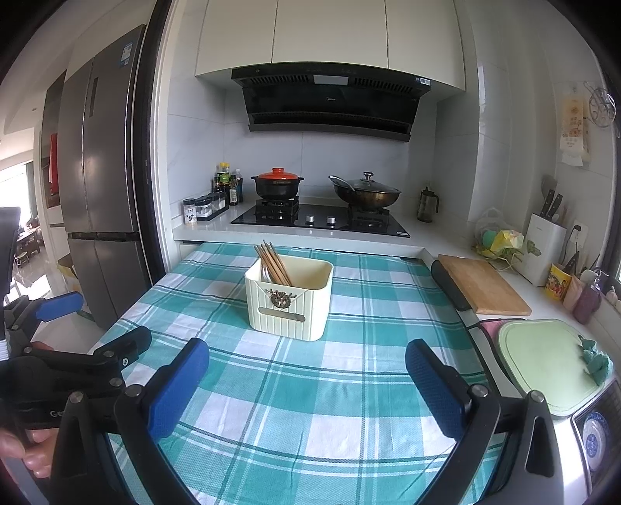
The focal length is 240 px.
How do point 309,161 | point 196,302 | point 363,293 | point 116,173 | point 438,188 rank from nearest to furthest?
point 196,302, point 363,293, point 116,173, point 438,188, point 309,161

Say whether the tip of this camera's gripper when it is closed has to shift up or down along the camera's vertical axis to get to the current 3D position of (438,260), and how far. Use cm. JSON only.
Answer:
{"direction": "up", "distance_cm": 6.3}

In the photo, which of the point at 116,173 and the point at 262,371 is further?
the point at 116,173

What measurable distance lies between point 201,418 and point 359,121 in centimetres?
131.7

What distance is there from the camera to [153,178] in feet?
2.416

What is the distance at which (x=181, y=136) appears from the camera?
2.717 feet

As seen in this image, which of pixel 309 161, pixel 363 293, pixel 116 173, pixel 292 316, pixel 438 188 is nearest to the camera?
pixel 292 316

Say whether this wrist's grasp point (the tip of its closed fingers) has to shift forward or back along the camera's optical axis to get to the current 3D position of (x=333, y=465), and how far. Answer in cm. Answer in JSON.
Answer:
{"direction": "forward", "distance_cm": 11.1}

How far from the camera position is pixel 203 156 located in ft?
3.446

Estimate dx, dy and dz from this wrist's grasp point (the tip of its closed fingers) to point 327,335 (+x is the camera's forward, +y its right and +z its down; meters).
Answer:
(0.356, 0.043, 0.104)

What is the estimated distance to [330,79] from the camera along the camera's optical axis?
0.826 metres

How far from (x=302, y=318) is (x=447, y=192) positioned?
1030 millimetres

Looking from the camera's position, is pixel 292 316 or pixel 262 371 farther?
pixel 292 316

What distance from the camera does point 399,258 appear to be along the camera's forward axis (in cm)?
84.2

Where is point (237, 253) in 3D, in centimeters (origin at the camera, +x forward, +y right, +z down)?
(82.1, -24.3, -5.2)

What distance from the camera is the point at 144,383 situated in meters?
0.322

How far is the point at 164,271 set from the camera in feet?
3.013

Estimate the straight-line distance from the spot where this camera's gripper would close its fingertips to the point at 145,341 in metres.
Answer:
0.112

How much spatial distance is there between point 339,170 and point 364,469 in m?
1.332

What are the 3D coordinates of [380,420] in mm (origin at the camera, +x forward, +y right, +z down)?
(305, 117, 237)

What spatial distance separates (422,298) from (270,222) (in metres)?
0.673

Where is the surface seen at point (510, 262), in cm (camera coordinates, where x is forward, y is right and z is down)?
(66.3, 78.2, -2.2)

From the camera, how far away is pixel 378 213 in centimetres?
102.7

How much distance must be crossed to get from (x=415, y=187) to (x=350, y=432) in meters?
1.329

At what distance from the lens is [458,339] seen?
1.509ft

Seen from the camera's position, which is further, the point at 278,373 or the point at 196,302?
the point at 196,302

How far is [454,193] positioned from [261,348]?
106.9cm
